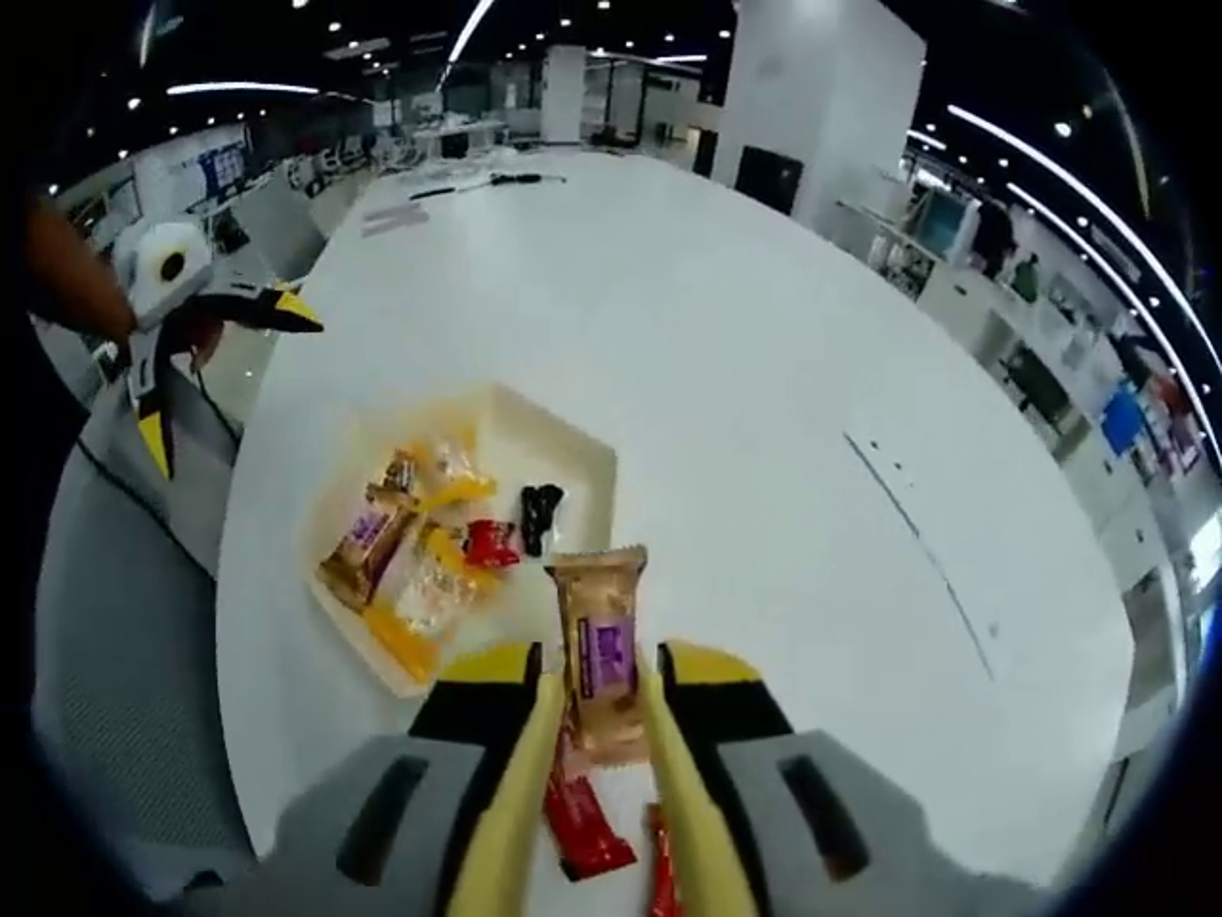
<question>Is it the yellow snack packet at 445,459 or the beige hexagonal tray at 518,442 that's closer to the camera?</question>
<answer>Closer: the yellow snack packet</answer>
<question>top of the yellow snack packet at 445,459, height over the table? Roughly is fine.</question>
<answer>It reaches 3 cm.</answer>
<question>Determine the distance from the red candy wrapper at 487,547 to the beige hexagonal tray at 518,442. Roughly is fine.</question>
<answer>Roughly 10 cm in a straight line.</answer>
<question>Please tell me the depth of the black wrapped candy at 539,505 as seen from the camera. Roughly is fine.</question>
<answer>It's 25 cm away.</answer>
